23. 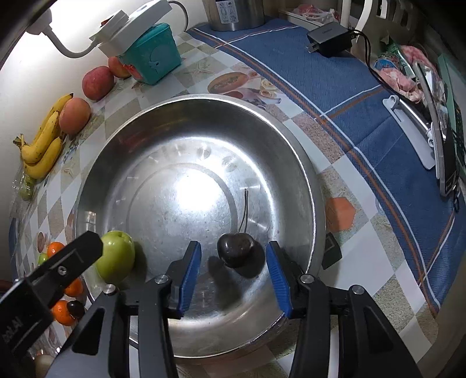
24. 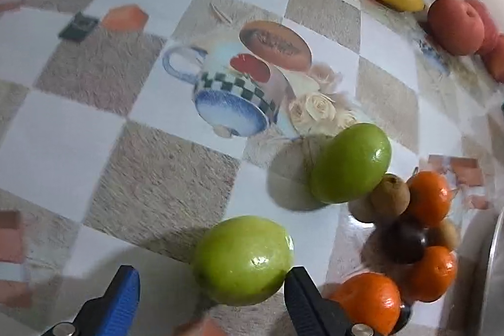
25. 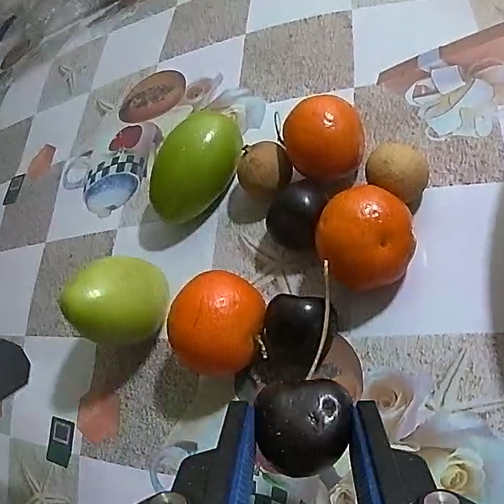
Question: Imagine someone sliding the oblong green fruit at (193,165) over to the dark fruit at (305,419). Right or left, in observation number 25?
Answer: right

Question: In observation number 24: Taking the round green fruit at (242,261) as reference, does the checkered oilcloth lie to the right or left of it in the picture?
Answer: left

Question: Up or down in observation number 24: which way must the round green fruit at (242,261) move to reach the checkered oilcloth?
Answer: up

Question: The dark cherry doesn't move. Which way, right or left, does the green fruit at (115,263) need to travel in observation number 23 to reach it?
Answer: right

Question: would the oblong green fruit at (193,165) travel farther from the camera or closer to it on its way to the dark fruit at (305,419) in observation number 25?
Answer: closer

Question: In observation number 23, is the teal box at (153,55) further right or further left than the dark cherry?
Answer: left

